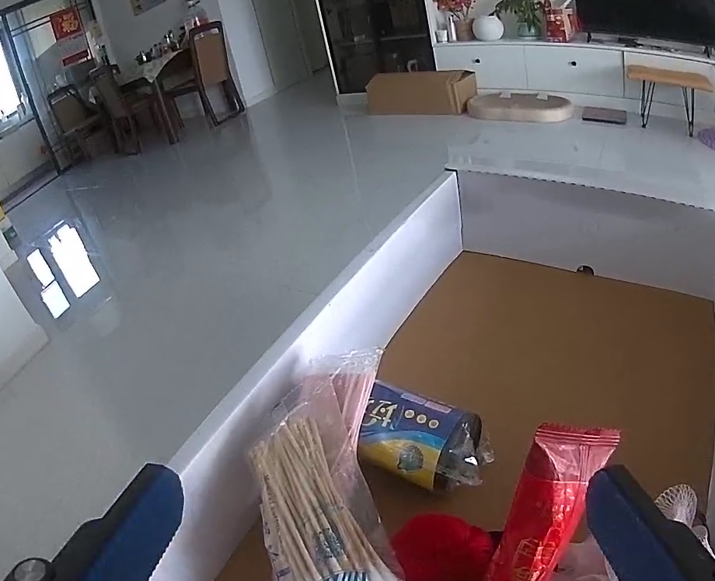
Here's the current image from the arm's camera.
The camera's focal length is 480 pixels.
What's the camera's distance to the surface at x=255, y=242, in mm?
Close to 2043 millimetres.
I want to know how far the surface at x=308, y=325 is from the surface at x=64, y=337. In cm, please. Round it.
202 centimetres or so.
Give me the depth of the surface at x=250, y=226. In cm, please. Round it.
It's 219 centimetres away.
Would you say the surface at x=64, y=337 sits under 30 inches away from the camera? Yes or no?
no
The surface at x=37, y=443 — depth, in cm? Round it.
About 141 centimetres from the camera.
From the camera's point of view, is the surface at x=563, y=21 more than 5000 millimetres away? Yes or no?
no
